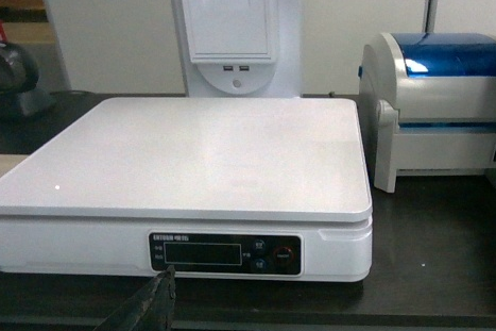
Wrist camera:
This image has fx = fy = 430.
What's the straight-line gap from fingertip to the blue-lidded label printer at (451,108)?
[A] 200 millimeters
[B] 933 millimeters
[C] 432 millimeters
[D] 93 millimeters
[C]
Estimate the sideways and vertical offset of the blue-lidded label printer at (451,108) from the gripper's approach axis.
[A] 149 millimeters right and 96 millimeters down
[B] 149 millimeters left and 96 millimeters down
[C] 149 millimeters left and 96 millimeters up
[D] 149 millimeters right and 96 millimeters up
[A]
